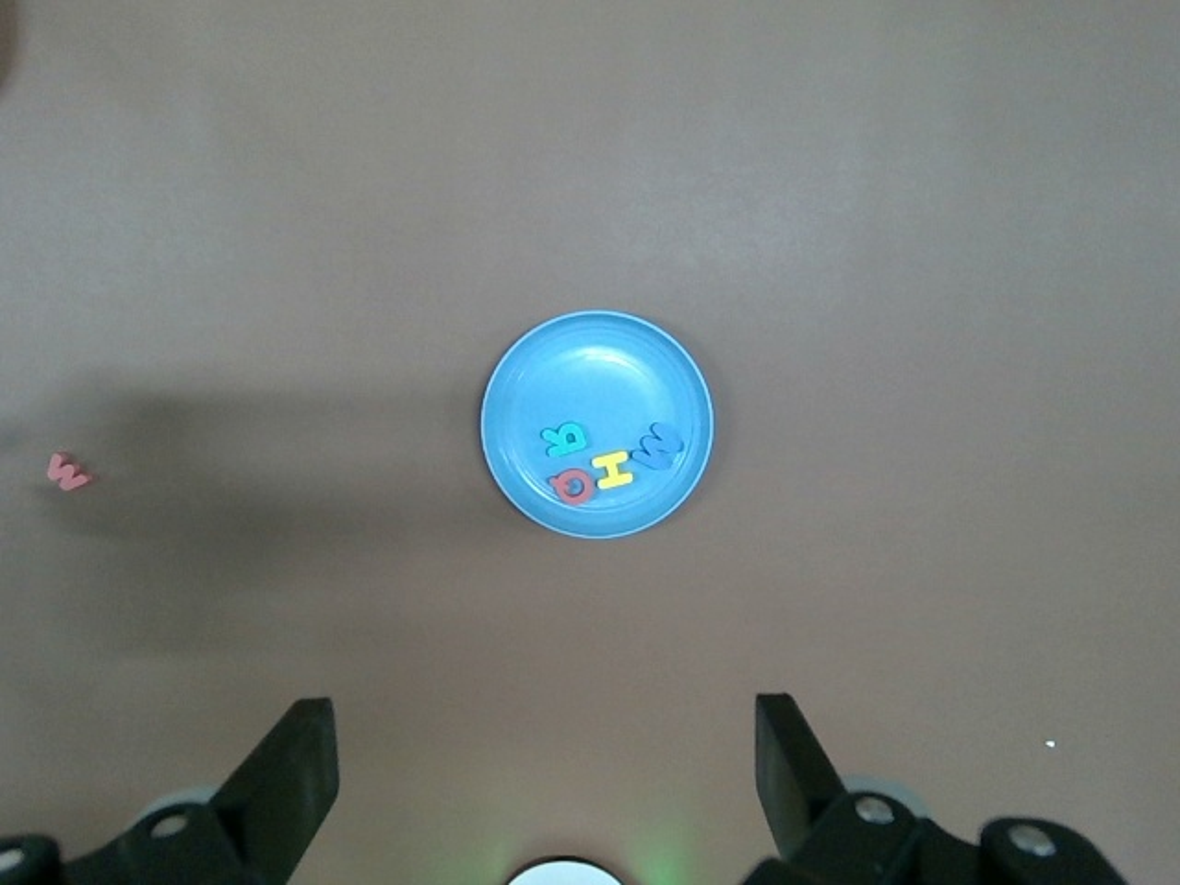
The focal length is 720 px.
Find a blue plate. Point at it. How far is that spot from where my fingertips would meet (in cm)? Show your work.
Where the fingertips would meet: pixel (546, 705), depth ≈ 16.4 cm
Blue plate: pixel (590, 369), depth ≈ 61.5 cm
Forward = object depth - fingertip depth = 61.5 - 16.4 = 45.1 cm
Right of the fingertips ≈ 0.8 cm
Down from the fingertips ≈ -12.5 cm
Total distance = sqrt(forward^2 + right^2 + down^2) = sqrt(45.1^2 + 0.8^2 + (-12.5)^2) = 46.8 cm
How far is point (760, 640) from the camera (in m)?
0.673
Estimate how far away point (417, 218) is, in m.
0.599
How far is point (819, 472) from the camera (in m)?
0.639
